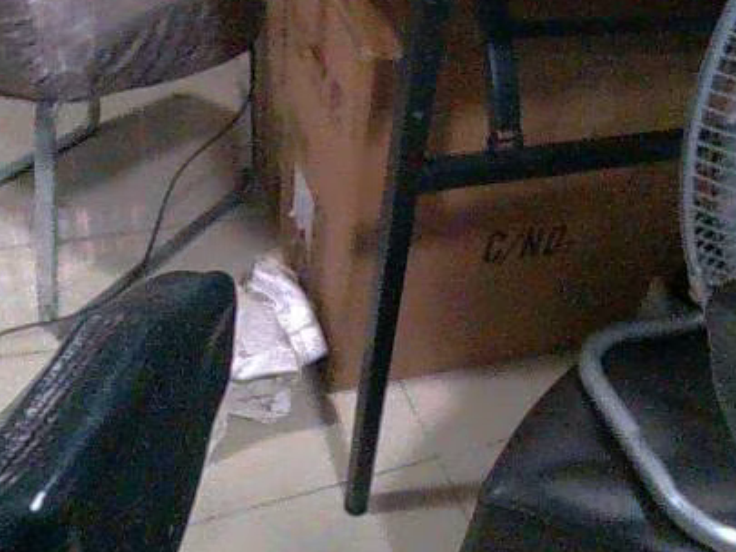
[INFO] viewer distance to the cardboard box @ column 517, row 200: 860 mm
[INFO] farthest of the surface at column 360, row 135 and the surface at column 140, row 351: The surface at column 360, row 135
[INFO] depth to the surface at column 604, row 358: 679 mm
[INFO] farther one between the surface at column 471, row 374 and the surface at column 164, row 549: The surface at column 471, row 374
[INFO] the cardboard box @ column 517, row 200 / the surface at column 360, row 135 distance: 217 mm
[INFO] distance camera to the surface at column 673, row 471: 591 mm
